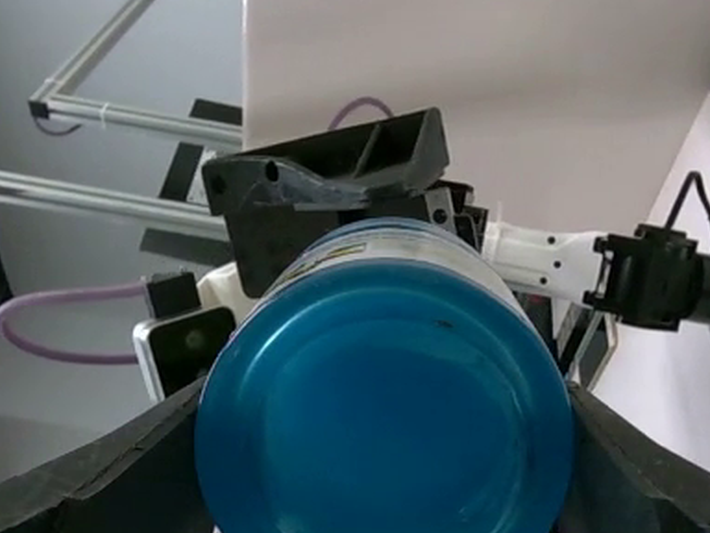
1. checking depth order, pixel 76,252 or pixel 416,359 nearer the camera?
pixel 416,359
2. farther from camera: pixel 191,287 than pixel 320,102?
no
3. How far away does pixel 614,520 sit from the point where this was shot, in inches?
3.6 in
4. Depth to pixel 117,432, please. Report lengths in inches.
4.4 in
